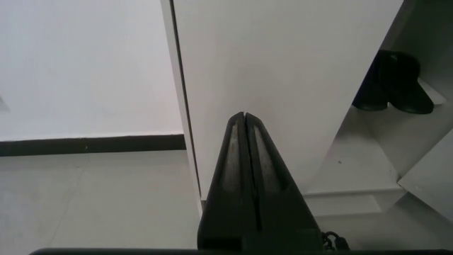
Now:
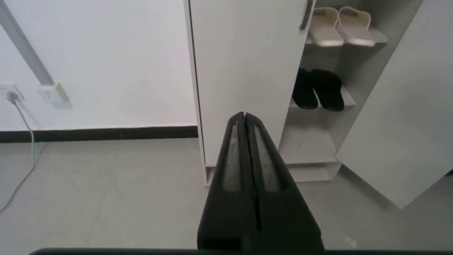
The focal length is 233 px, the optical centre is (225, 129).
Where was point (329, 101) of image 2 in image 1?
[403, 99]
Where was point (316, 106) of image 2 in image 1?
[384, 107]
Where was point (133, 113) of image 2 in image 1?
[98, 118]
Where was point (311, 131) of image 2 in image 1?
[354, 142]
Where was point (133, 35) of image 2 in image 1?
out of view
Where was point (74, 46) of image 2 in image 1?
out of view
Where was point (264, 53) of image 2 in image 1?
out of view
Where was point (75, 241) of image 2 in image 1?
out of view
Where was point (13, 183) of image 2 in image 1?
out of view
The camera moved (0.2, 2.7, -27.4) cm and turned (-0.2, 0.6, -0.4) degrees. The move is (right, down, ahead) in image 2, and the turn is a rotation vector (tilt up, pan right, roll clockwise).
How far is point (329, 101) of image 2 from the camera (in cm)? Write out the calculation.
Match in image 1: (403, 99)
Lens distortion: small
With the camera's turn undone = (403, 99) rotated by (0.2, -0.6, 0.4) degrees = (399, 100)
Disparity in x = 399 − 329 = 70 px
Pixels from centre = 399 − 225 = 174 px
Depth = (focal length × move right − pixels from centre × move ahead) ÷ disparity = (233 × 0.2 − 174 × (-27.4)) ÷ 70 = (46.6 − (-4767.6)) ÷ 70 = 4814.2 ÷ 70 = 68.8 cm
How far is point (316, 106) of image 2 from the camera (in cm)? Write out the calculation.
Match in image 1: (384, 107)
Lens distortion: small
With the camera's turn undone = (384, 107) rotated by (0.2, -0.6, 0.4) degrees = (381, 107)
Disparity in x = 381 − 316 = 65 px
Pixels from centre = 381 − 225 = 156 px
Depth = (focal length × move right − pixels from centre × move ahead) ÷ disparity = (233 × 0.2 − 156 × (-27.4)) ÷ 65 = (46.6 − (-4274.4)) ÷ 65 = 4321 ÷ 65 = 66.5 cm
